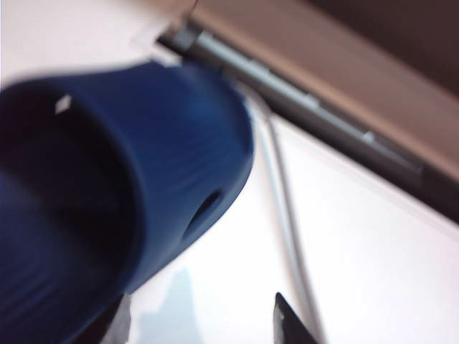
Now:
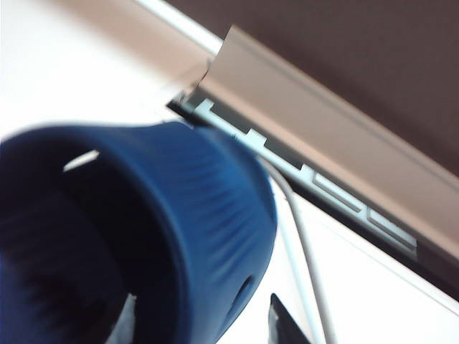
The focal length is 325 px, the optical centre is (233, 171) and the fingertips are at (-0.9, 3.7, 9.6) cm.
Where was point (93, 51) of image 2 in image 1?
out of view
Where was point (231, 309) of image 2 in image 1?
[192, 222]
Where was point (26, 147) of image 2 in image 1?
[15, 98]
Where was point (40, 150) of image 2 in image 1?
[27, 99]
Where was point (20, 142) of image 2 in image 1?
[9, 92]
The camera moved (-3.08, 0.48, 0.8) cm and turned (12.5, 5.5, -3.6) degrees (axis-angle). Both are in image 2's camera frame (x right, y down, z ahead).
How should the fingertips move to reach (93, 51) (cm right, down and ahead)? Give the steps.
Match in image 1: out of view, so can't triangulate
Depth by eye ≈ 28.6 cm
Right of the camera ≈ -12.2 cm
Down from the camera ≈ -10.4 cm
Offset = (right, down, depth) - fingertips = (-12.2, -10.4, 28.6) - (-0.9, 3.7, 9.6) = (-11.3, -14.1, 19.0) cm
Would the fingertips close on that exact spot? no
